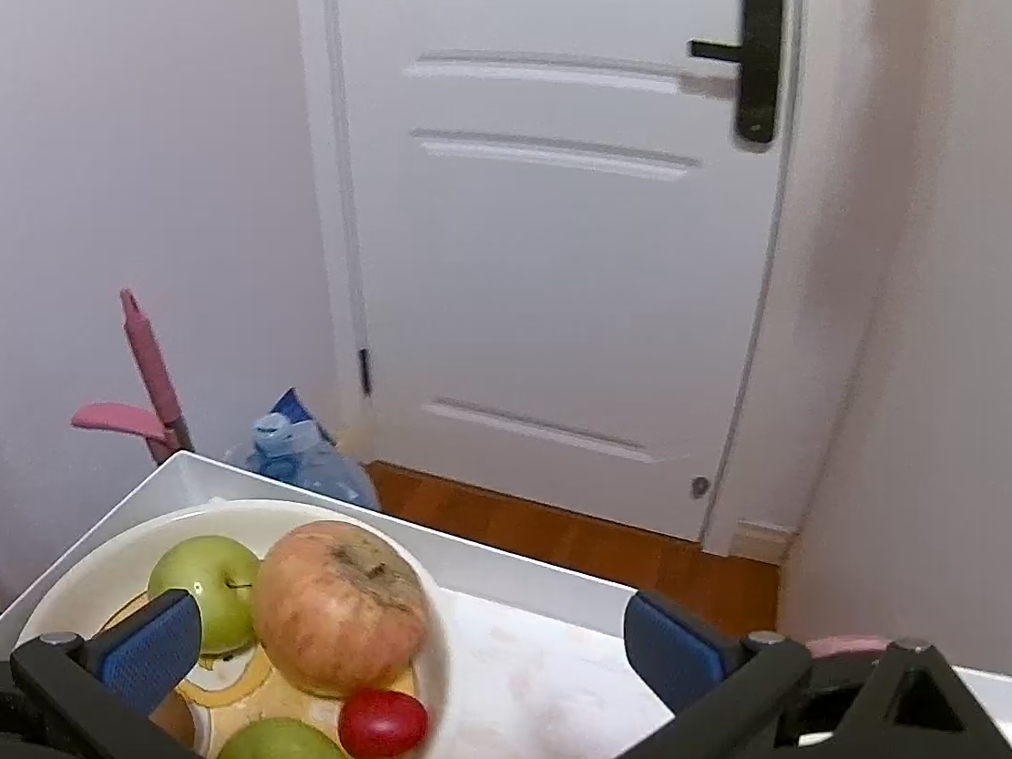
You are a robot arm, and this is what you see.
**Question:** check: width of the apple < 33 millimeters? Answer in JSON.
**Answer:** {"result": false}

